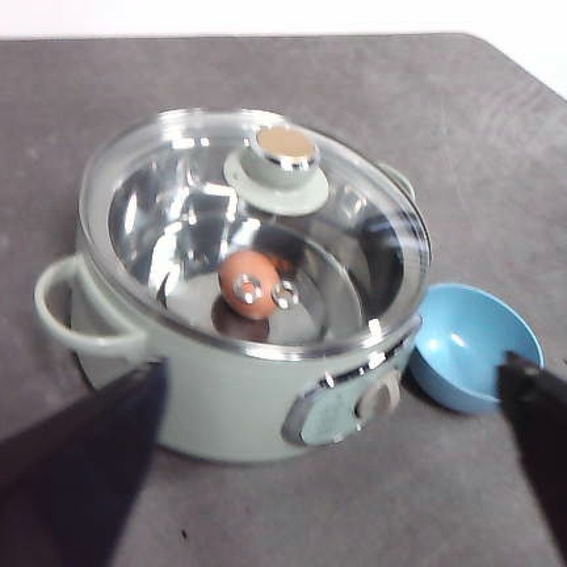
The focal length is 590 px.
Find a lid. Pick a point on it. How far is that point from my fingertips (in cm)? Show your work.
Where the fingertips would meet: at (334, 373), depth ~ 13.3 cm
Lid: at (198, 187), depth ~ 45.8 cm
Forward = object depth - fingertip depth = 45.8 - 13.3 = 32.5 cm
Right of the fingertips ~ -10.5 cm
Down from the fingertips ~ -7.8 cm
Total distance = sqrt(forward**2 + right**2 + down**2) = sqrt(32.5**2 + (-10.5)**2 + (-7.8)**2) = 35.0 cm
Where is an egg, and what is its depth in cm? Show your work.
Pixel: (248, 277)
Opposite edges: (248, 250), (248, 318)
Apparent span = 318 - 250 = 68 px
Actual span ~ 5.2 cm
Distance = focal length * actual span / apparent span = 590 * 5.2 / 68 = 45.1 cm
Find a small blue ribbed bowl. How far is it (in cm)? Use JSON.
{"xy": [470, 330], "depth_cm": 53.4}
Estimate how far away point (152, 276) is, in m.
0.45
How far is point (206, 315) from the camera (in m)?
0.47
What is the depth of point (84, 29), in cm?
78.4
